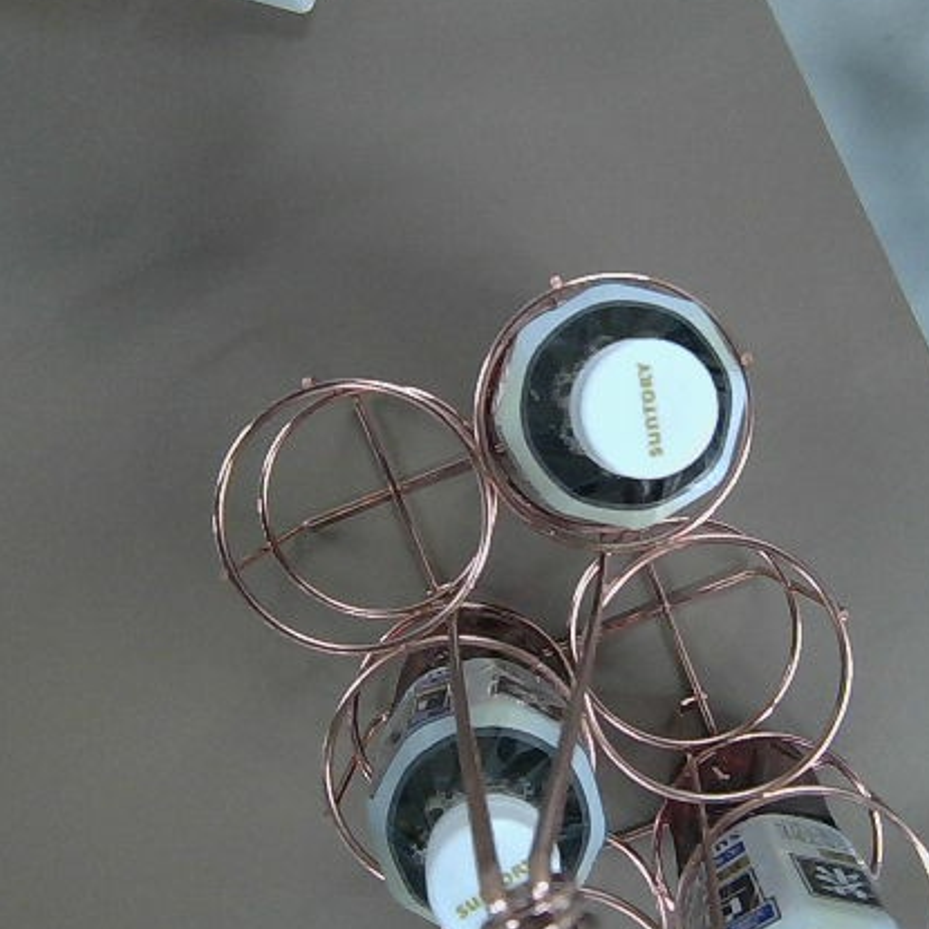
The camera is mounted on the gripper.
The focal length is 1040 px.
Would you mind estimating how wide the white cap near (x=643, y=395) is?
A: 0.037 metres
B: 0.064 metres
A
